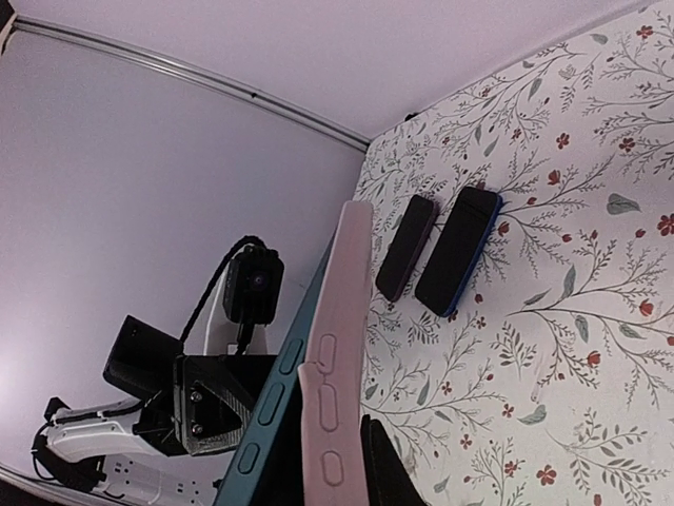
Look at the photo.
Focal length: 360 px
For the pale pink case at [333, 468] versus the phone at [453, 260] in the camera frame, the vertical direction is down.
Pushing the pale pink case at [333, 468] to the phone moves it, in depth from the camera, farther
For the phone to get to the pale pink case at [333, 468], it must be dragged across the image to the left.
